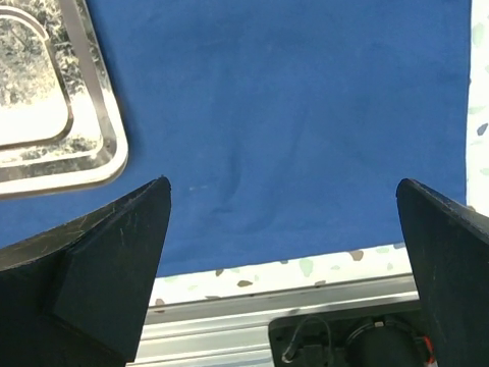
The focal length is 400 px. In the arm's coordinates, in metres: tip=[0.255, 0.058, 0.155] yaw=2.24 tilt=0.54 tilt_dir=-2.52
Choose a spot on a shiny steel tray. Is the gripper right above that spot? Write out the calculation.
Shiny steel tray: at (40, 126)
Spot straight below the gripper: (279, 100)
Error right in the image ≈ -0.172 m
Error up in the image ≈ -0.018 m
Image right, in the arm's axes = (cos(yaw), sin(yaw)) = (cos(2.24), sin(2.24)) = (-0.620, 0.784)
Image up, in the arm's axes = (-sin(yaw), cos(yaw)) = (-0.784, -0.620)
Move = error right × image right + error up × image up = -0.172 × (-0.620, 0.784) + (-0.018) × (-0.784, -0.620) = (0.121, -0.124) m
New position = tip + move = (0.255, 0.058) + (0.121, -0.124) = (0.376, -0.066) m
Length of the move = √(0.121² + (-0.124)²) = 0.173 m
Lined up (within 0.02 m)? 0.173 ≥ 0.02, so no
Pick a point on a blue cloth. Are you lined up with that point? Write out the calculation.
Blue cloth: at (282, 30)
Spot straight below the gripper: (279, 100)
Error right in the image ≈ 0.001 m
Error up in the image ≈ 0.049 m
Image right, in the arm's axes = (cos(yaw), sin(yaw)) = (cos(2.24), sin(2.24)) = (-0.620, 0.784)
Image up, in the arm's axes = (-sin(yaw), cos(yaw)) = (-0.784, -0.620)
Move = error right × image right + error up × image up = 0.001 × (-0.620, 0.784) + 0.049 × (-0.784, -0.620) = (-0.039, -0.030) m
New position = tip + move = (0.255, 0.058) + (-0.039, -0.030) = (0.216, 0.028) m
Length of the move = √((-0.039)² + (-0.030)²) = 0.049 m
Lined up (within 0.02 m)? 0.049 ≥ 0.02, so no
